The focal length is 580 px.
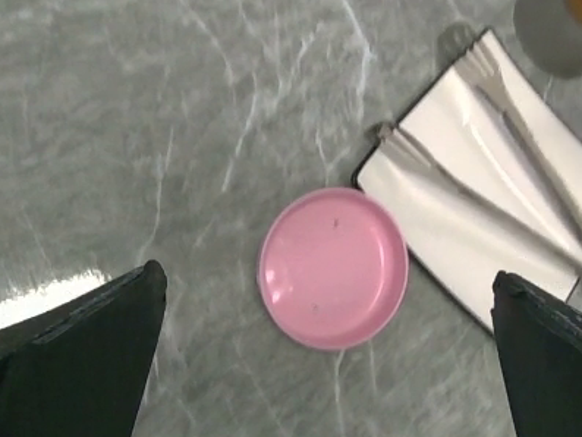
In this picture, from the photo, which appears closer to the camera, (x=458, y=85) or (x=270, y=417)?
(x=270, y=417)

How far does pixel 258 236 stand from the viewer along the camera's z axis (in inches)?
16.52

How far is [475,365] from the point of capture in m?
0.454

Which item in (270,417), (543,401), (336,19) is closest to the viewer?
(543,401)

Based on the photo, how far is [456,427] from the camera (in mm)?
437

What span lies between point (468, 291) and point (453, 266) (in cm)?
2.3

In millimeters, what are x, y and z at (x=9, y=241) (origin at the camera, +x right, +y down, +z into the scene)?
(-172, 14, 369)

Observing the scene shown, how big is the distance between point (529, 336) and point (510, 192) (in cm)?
40.0

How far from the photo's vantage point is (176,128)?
1.368 feet

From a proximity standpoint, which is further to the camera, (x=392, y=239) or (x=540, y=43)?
(x=540, y=43)

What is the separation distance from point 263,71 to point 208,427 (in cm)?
26.1

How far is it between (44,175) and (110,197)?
0.042 m

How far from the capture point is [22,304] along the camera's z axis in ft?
1.197

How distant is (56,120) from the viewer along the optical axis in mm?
392

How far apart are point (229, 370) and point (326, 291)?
0.286ft

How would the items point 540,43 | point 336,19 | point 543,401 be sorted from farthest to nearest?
point 540,43 → point 336,19 → point 543,401

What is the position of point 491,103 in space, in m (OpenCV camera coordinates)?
(0.179, -0.103, 0.496)

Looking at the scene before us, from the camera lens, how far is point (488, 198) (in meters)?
0.478

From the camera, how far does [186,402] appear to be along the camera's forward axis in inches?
15.02

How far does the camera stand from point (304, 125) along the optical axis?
0.449m

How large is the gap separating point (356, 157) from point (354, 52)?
9.3 centimetres

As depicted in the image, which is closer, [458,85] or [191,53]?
[191,53]

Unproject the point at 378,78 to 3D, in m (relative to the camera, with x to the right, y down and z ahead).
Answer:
(0.075, -0.119, 0.481)
